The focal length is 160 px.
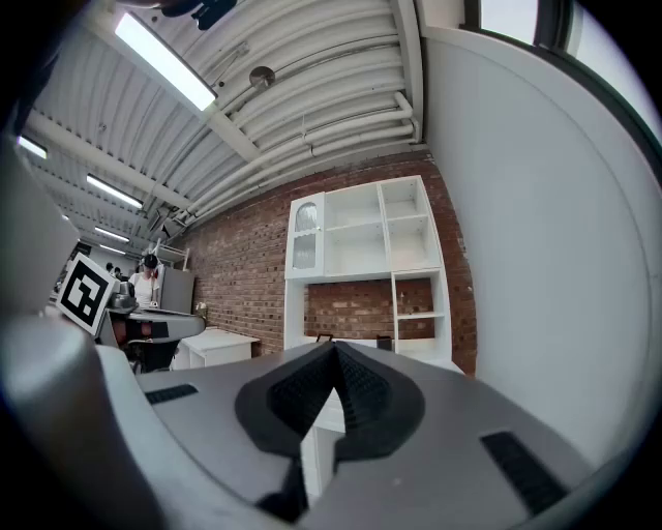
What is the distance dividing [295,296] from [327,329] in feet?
1.20

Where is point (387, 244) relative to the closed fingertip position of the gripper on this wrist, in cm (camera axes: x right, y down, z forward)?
(31.8, -17.1, 77.0)

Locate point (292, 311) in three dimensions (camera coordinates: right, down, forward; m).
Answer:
(-0.296, 0.326, 1.060)

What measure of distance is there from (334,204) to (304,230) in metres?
0.35

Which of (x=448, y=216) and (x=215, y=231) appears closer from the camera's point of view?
(x=448, y=216)

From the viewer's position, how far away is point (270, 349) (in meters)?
1.30

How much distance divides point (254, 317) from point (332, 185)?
5.139ft

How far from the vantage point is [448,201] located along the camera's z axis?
1084 millimetres

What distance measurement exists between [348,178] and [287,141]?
0.91 metres

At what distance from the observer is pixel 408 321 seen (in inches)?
39.17

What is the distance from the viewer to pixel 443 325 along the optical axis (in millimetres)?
709

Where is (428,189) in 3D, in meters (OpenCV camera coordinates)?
(0.827, -0.656, 1.164)

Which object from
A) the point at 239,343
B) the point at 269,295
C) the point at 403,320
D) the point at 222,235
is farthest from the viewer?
the point at 222,235

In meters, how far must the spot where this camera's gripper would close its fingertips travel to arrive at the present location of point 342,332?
1.12

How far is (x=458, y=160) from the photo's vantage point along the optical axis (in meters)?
0.81

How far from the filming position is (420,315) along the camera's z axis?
0.74 metres

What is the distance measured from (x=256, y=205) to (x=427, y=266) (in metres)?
2.06

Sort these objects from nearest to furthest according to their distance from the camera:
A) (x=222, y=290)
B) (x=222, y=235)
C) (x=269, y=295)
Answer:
(x=269, y=295)
(x=222, y=290)
(x=222, y=235)

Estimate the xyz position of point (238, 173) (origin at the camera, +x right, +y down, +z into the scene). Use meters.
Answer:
(-1.108, -1.063, 1.491)

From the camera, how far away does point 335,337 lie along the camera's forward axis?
44.69 inches

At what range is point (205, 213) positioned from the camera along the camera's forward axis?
81.57 inches

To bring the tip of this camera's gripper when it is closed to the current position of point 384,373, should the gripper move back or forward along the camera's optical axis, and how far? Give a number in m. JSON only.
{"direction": "back", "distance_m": 0.045}

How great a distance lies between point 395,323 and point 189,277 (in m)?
2.81

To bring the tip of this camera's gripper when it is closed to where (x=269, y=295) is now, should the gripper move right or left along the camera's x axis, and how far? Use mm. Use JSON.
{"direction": "left", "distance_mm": 624}

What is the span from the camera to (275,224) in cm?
164.7

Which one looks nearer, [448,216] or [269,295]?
[448,216]

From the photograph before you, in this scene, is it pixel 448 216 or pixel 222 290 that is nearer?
pixel 448 216
